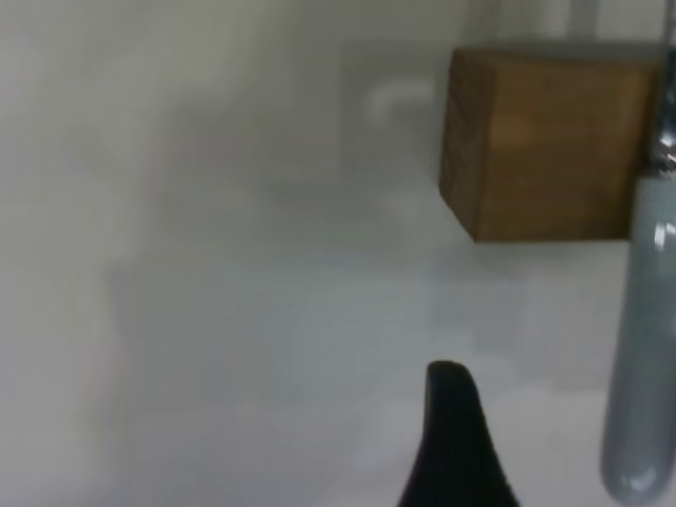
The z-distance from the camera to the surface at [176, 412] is 16.8 centimeters.
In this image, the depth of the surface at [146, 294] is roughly 15.5 centimeters.
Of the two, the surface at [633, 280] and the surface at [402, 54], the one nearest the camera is the surface at [633, 280].
